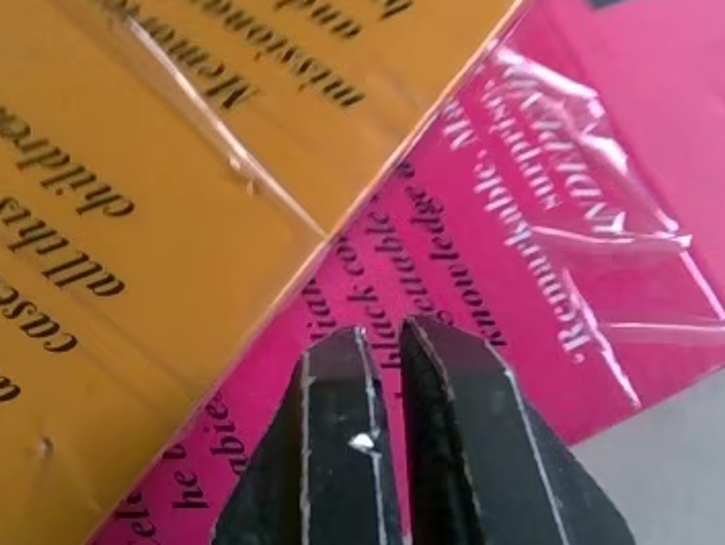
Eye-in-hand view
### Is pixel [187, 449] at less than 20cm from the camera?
yep

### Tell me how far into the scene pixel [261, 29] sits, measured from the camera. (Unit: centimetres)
10.8cm.

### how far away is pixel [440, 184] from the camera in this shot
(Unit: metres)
About 0.119m.

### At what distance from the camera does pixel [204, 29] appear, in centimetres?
Estimated at 10.6cm.

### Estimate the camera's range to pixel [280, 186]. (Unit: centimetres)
It's about 10.2cm away.

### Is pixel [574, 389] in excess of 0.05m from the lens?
yep

